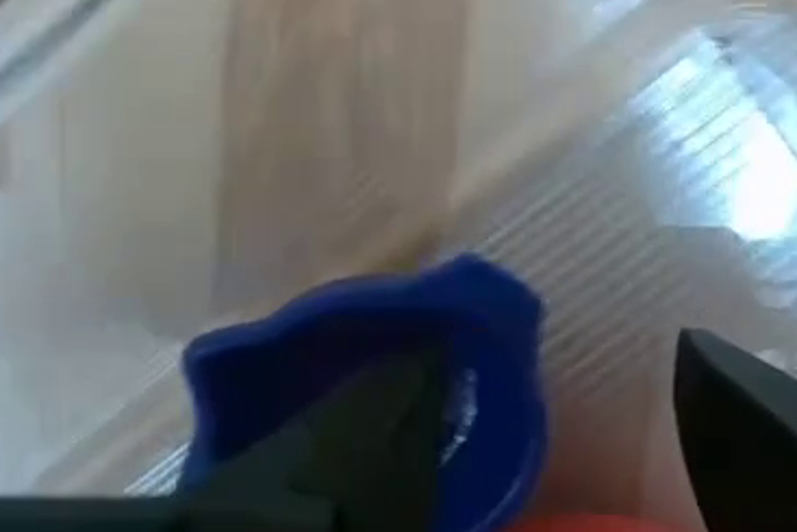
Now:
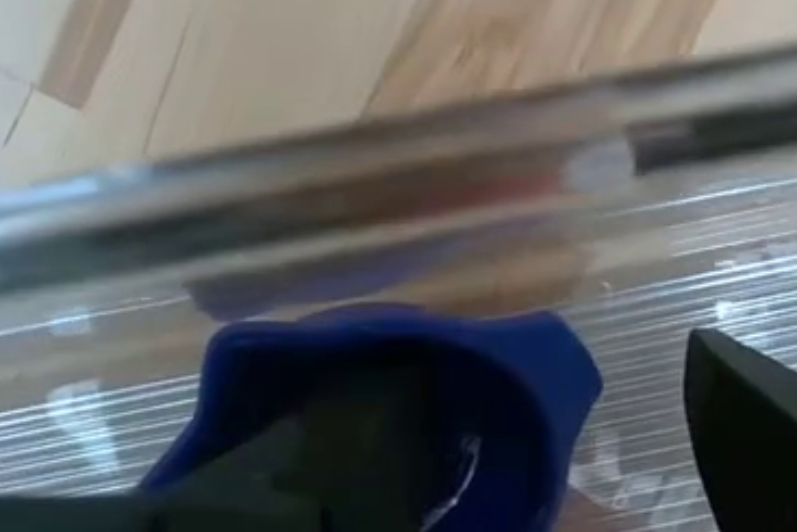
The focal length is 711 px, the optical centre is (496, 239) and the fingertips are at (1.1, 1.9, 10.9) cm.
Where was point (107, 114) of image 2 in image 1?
[26, 189]
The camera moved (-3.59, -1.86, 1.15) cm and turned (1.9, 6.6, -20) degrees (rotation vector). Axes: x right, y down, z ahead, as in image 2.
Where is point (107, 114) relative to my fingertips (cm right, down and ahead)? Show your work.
Same point in image 1: (26, 189)
Lens distortion: small
Without the rotation = (26, 189) rotated by (-1.9, -6.6, 20) degrees = (-50, 24)
Shift in x = -50 - 107 = -157 px
Pixels from centre = -50 - 496 = -546 px
Depth = (focal length * move right - pixels from centre * move ahead) / shift = (711 * (-3.59) - (-546) * 1.15) / (-157) = (-2552.49 - (-627.9)) / (-157) = -1924.59 / (-157) = 12.3 cm
Right of the camera = (x - centre x) * depth / focal length = (107 - 496) * 12.3 / 711 = -6.7 cm
Down from the camera = (y - centre y) * depth / focal length = (114 - 239) * 12.3 / 711 = -2.2 cm
Offset = (right, down, depth) - fingertips = (-6.7, -2.2, 12.3) - (1.1, 1.9, 10.9) = (-7.8, -4.1, 1.4) cm
If I closed now, would that point be between the fingertips? no
